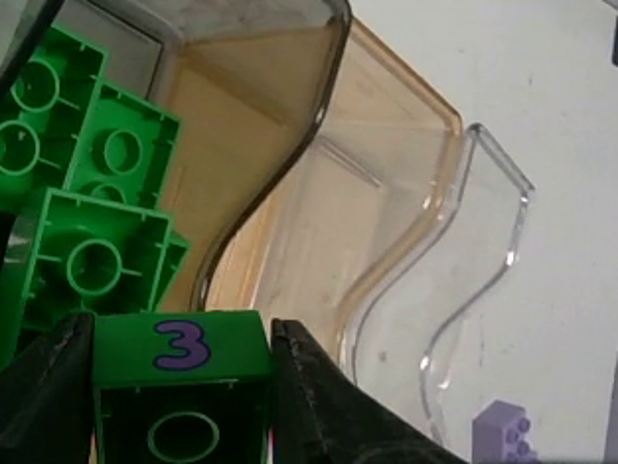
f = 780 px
[request] What's the camera's distance to the surface at <305, 403>?
[A] 0.167 m
[B] 0.099 m
[reply] B
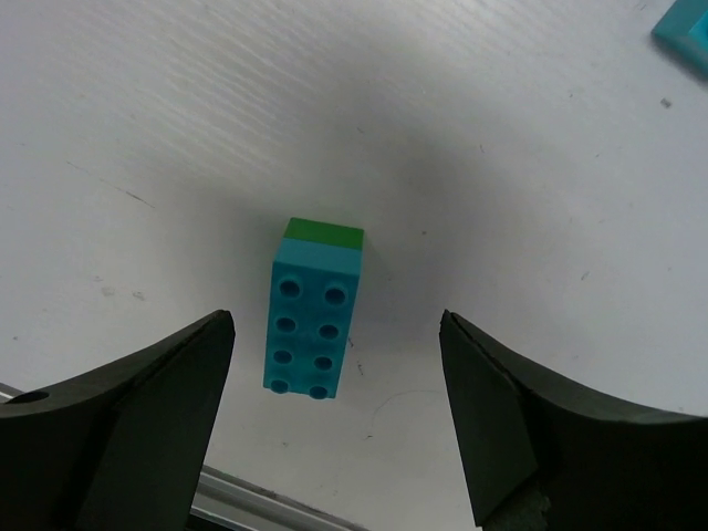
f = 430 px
[request] What's the camera's distance to the surface at <43, 363>?
[A] 1.069 m
[B] 0.238 m
[C] 0.505 m
[reply] B
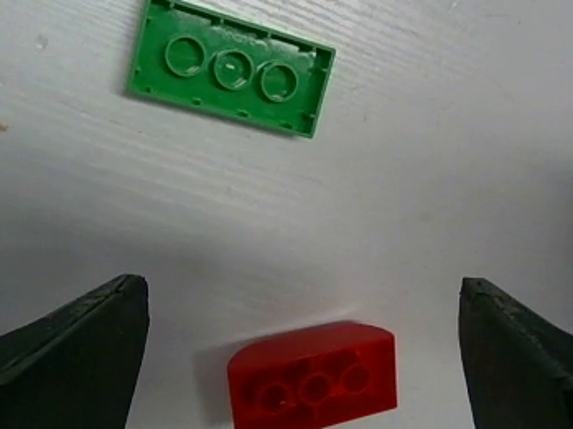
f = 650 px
[request] What's the camera's distance to the surface at <563, 224>?
[A] 0.129 m
[B] 0.060 m
[C] 0.280 m
[reply] C
